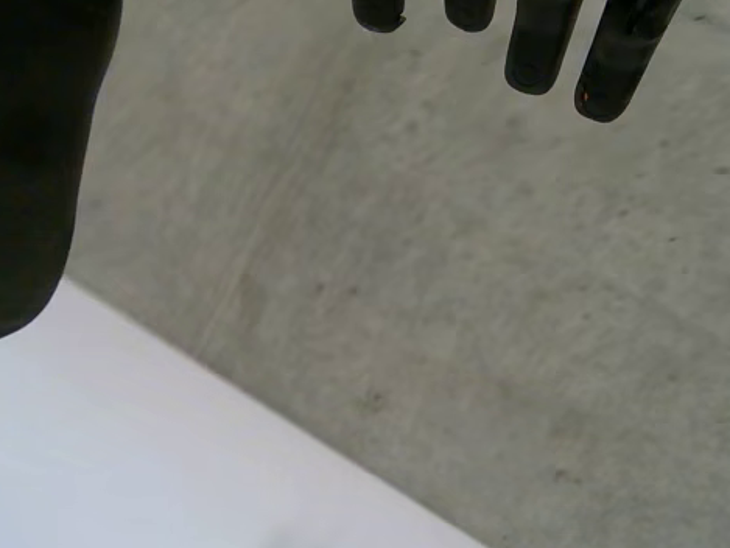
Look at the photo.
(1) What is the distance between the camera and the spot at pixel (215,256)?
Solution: 28.1 inches
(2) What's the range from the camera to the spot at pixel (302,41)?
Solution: 26.3 inches
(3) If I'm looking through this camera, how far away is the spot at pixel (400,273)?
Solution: 26.0 inches
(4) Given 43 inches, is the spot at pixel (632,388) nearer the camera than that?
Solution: yes
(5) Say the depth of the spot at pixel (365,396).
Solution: 26.8 inches
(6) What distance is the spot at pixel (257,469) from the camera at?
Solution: 23.7 inches
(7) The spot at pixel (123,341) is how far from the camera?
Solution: 27.2 inches
